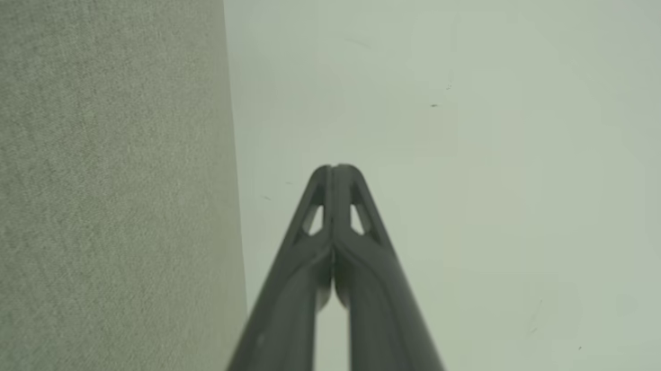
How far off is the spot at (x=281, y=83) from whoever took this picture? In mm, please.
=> 585
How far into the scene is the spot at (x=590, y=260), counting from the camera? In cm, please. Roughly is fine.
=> 71
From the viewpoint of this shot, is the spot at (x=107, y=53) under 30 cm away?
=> yes
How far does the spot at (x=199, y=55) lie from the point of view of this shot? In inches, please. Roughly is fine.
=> 10
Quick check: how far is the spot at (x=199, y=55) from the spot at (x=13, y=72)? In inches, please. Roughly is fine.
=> 6
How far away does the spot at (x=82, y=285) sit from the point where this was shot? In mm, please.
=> 177
